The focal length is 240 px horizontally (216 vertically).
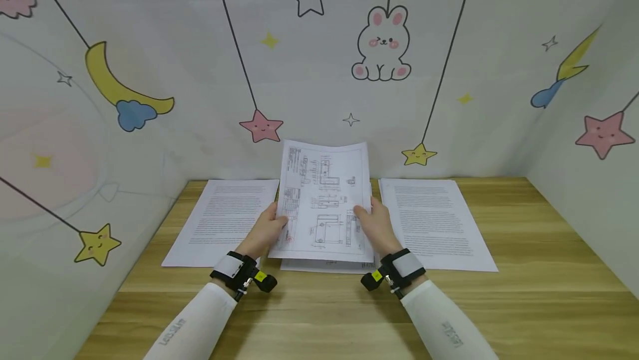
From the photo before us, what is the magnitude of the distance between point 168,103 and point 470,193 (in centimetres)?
79.5

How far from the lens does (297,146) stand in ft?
1.914

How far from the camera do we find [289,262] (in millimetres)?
529

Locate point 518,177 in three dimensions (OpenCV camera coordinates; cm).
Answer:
(56.7, -0.8, 71.0)

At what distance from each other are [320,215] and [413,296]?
240mm

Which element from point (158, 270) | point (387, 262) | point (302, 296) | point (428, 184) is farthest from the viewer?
point (428, 184)

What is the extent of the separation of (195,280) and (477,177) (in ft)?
2.585

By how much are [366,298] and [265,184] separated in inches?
17.67

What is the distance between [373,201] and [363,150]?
0.462 feet

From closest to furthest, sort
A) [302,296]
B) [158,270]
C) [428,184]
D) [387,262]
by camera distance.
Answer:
1. [387,262]
2. [302,296]
3. [158,270]
4. [428,184]

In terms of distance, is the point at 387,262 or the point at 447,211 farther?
the point at 447,211

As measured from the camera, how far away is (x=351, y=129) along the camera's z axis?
24.08 inches

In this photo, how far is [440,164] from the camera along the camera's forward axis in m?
0.669

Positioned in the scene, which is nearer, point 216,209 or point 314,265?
point 314,265

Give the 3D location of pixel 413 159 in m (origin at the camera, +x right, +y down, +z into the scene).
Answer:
(0.245, -0.062, 0.668)

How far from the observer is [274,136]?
0.618m

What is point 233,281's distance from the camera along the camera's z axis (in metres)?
0.403

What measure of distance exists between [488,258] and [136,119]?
0.866 m

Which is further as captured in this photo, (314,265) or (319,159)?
(319,159)

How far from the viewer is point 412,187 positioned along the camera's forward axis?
693 mm

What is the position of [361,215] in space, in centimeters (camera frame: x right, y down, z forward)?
(7.7, 7.9, 49.4)

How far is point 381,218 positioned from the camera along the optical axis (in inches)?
18.58

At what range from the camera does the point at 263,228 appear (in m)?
0.466
